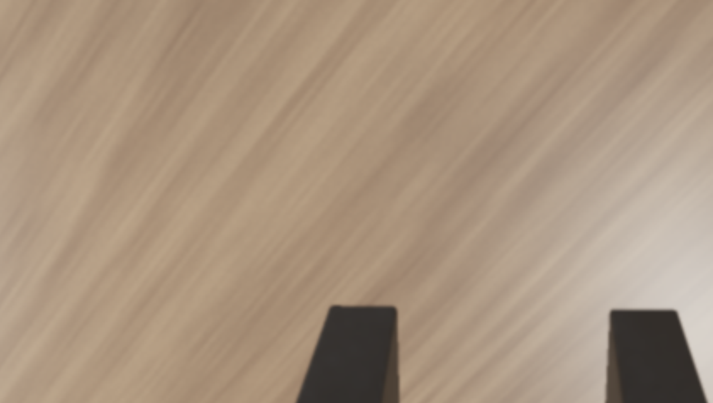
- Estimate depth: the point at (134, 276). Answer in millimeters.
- About 212 millimeters from the camera.
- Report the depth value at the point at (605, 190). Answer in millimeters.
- Somewhere near 186 millimeters.
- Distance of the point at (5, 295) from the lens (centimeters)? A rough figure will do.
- Roughly 22 centimeters from the viewpoint.
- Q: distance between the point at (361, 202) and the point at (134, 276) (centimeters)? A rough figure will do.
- Just about 4 centimeters.
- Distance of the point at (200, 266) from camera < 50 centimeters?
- Yes
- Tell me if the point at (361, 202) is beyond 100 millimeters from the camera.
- Yes
